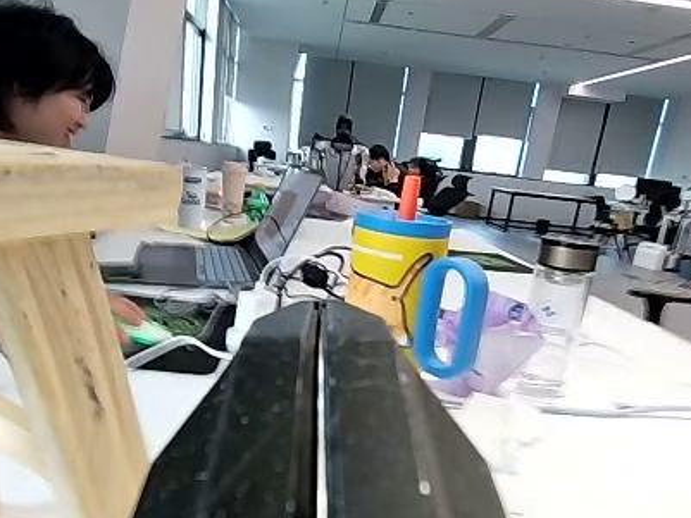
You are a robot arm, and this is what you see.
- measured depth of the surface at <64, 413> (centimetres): 17.9
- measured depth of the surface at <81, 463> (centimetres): 18.6
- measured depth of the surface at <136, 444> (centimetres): 21.2
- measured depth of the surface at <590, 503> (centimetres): 42.7
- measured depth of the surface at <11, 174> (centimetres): 14.0
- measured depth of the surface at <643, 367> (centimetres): 76.8
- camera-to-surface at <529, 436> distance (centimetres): 51.2
